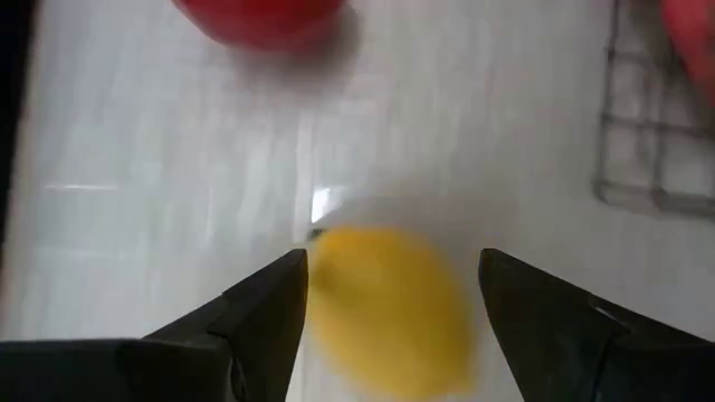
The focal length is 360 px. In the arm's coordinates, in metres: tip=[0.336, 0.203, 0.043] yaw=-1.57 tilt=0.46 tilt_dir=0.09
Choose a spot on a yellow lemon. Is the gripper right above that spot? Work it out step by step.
Yellow lemon: at (385, 307)
Going straight down, the gripper lands at: (391, 263)
Offset right in the image ≈ -0.002 m
Offset up in the image ≈ -0.016 m
Image right, in the arm's axes = (cos(yaw), sin(yaw)) = (cos(-1.57), sin(-1.57)) = (0.001, -1.000)
Image up, in the arm's axes = (-sin(yaw), cos(yaw)) = (1.000, 0.001)
Move = offset right * image right + offset up * image up = -0.002 * (0.001, -1.000) + (-0.016) * (1.000, 0.001) = (-0.016, 0.002) m
Target = tip + move = (0.336, 0.203) + (-0.016, 0.002) = (0.320, 0.205) m
Length of the move = sqrt((-0.016)^2 + 0.002^2) = 0.016 m
Lined up (within 0.02 m)? 0.016 < 0.02, so yes
